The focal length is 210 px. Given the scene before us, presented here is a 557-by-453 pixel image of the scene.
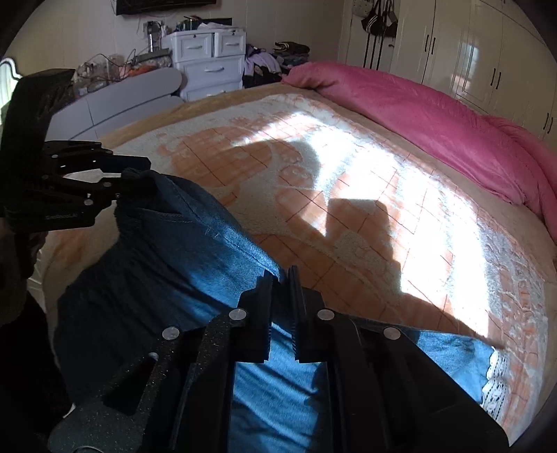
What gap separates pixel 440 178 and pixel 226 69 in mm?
1481

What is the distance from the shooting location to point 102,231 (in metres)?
0.220

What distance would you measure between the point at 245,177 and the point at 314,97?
0.566 metres

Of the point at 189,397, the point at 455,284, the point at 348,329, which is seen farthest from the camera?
the point at 455,284

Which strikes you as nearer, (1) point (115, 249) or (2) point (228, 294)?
(2) point (228, 294)

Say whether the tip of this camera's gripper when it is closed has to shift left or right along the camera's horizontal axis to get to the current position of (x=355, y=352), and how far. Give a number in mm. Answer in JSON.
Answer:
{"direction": "right", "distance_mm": 23}

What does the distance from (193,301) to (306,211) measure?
0.563ft

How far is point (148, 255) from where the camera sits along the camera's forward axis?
200 mm

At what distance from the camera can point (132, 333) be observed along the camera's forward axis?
0.153 meters

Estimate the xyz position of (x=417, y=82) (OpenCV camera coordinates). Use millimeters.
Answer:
(1483, -1512, 1561)

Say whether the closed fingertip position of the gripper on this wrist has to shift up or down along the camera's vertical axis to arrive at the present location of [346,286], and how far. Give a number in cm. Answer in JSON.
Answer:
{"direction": "down", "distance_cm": 2.8}

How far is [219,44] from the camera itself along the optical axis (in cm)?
101.9

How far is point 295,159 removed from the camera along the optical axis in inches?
13.97

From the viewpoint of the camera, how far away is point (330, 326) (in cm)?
7.1

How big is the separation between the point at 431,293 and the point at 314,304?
0.661 ft

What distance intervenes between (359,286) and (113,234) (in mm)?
303

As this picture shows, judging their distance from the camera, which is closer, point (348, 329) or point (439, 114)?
point (348, 329)

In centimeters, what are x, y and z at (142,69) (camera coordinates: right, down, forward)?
(-81.2, -91.5, 83.5)

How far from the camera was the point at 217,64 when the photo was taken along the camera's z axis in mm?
1139

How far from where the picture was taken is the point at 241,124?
1.472 feet

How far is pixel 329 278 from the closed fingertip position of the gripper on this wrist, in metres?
0.096

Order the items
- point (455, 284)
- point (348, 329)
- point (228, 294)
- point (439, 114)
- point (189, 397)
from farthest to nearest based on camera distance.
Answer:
point (439, 114)
point (455, 284)
point (228, 294)
point (348, 329)
point (189, 397)

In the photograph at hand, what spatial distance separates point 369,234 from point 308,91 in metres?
0.746

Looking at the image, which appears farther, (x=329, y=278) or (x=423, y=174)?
(x=423, y=174)

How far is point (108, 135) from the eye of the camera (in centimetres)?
44.3

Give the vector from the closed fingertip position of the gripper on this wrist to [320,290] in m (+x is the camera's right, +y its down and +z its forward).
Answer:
(0.040, 0.029, 0.070)

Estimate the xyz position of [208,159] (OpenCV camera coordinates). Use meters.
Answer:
(-0.118, -0.108, 0.338)
